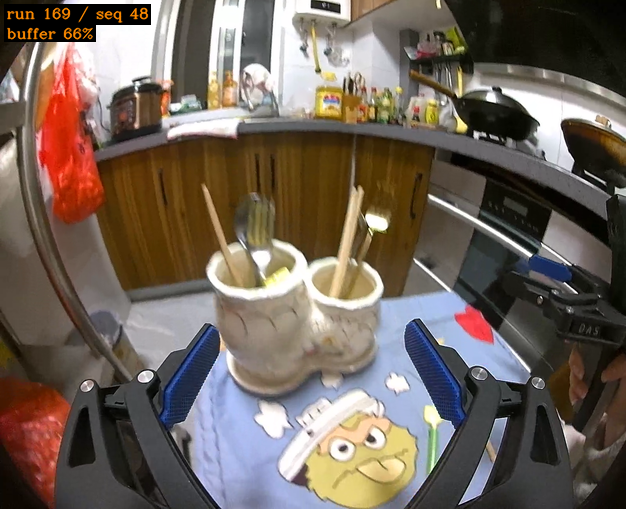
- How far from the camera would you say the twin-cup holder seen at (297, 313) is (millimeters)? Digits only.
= 200
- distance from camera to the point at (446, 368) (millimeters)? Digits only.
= 73
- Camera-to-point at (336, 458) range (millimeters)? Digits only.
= 181
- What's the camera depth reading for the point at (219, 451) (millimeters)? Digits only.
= 173
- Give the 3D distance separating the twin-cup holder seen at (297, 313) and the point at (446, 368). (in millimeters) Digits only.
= 142
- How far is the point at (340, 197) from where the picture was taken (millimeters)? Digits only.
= 1127
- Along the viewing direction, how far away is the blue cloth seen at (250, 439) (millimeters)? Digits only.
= 193
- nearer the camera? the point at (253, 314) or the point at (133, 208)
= point at (253, 314)
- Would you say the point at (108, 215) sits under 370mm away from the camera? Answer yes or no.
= no
